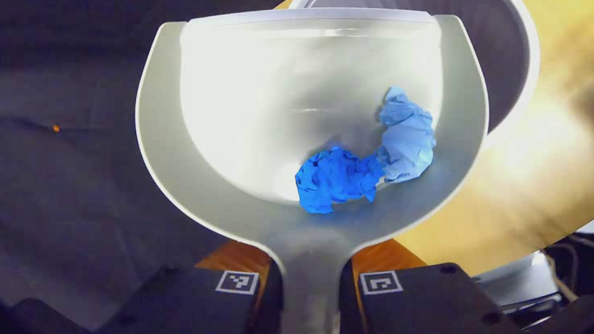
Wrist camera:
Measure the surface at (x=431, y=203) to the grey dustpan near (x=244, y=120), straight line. roughly 11.6 centimeters
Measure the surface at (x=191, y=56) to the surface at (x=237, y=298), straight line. roughly 15.2 centimeters
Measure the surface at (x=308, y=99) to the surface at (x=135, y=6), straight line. roughly 20.1 centimeters
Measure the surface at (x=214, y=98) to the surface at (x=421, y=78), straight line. roughly 12.9 centimeters
